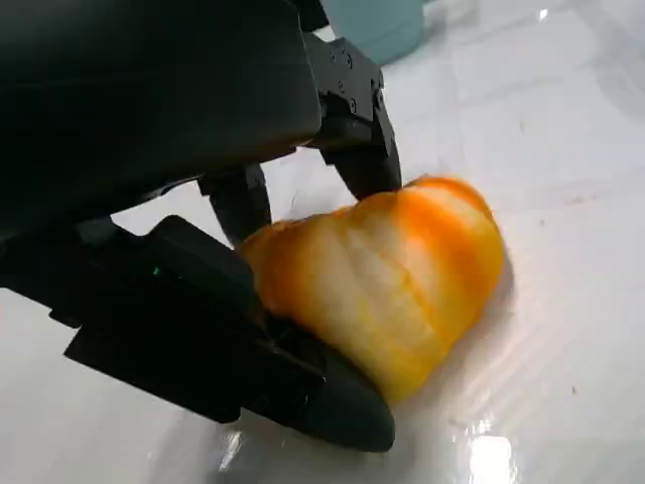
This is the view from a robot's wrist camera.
<question>Tell me if the spot at column 370, row 388 is farther away than the spot at column 514, row 172. (yes/no)</question>
<answer>No</answer>
<question>Which is the more distant of the spot at column 607, row 103 and the spot at column 3, row 402?</question>
<answer>The spot at column 3, row 402</answer>
<question>Which one is closer up, the spot at column 493, row 44 or the spot at column 76, row 375?</question>
<answer>The spot at column 76, row 375</answer>
<question>Measure how far the spot at column 607, row 103 and the spot at column 514, row 172 are from each other. Round it. Write numbers in words.</question>
<answer>Six centimetres</answer>
<question>depth from camera for the spot at column 578, row 338
Round it. Write numbers in words.</question>
<answer>Eleven centimetres</answer>
<question>Estimate, in the real 3D scene, the distance from the spot at column 493, row 44 to the spot at column 370, row 388. Round it. Write numbers in words.</question>
<answer>Twenty-six centimetres</answer>
